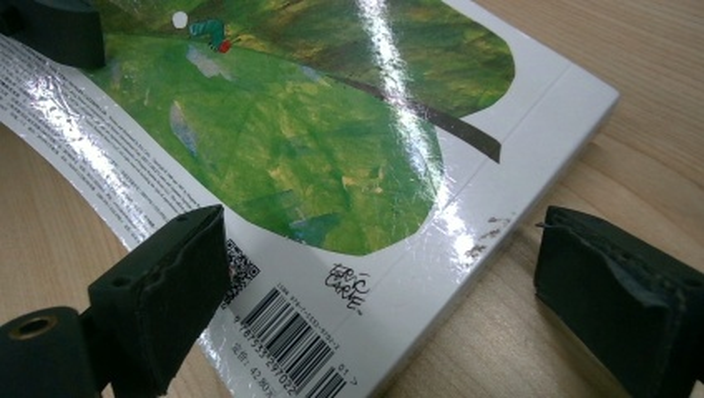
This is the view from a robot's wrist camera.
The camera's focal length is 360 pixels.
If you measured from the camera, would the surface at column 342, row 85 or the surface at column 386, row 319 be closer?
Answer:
the surface at column 386, row 319
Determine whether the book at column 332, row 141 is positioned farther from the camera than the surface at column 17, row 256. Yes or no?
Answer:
no
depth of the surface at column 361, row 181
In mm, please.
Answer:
90 millimeters
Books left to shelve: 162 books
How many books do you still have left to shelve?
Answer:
There are 162 books left to shelve.
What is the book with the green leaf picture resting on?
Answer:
The book is resting on a light wooden surface.
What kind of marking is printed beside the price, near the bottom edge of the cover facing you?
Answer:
A black and white barcode
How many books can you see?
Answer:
One book
